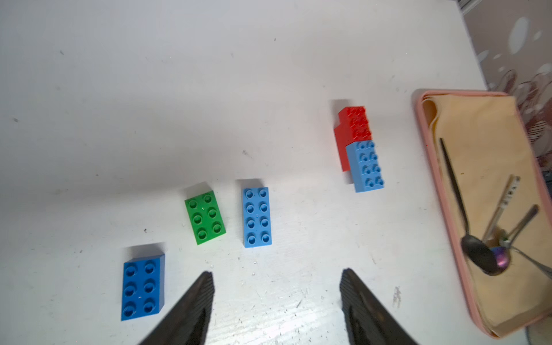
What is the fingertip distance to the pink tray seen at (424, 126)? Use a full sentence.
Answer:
The separation between the fingertips and the pink tray seen at (424, 126) measures 37.9 centimetres.
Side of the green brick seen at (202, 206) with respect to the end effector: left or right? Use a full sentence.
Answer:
Aligning the TCP with the green brick seen at (202, 206) requires a shift to the left.
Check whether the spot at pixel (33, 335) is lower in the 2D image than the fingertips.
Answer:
Yes.
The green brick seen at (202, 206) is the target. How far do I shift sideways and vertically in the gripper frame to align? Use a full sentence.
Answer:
It's 8.1 centimetres to the left and 4.5 centimetres down in the gripper's frame.
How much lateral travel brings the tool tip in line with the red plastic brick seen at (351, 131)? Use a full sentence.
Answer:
Lining my fingers up with the red plastic brick seen at (351, 131) takes a sideways move of 10.5 centimetres to the right.
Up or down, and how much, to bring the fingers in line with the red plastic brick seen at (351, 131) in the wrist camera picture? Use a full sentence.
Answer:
The up/down offset of the red plastic brick seen at (351, 131) from the tool axis, in the gripper's frame, is 1.1 centimetres up.
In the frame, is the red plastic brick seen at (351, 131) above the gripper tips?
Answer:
Yes.
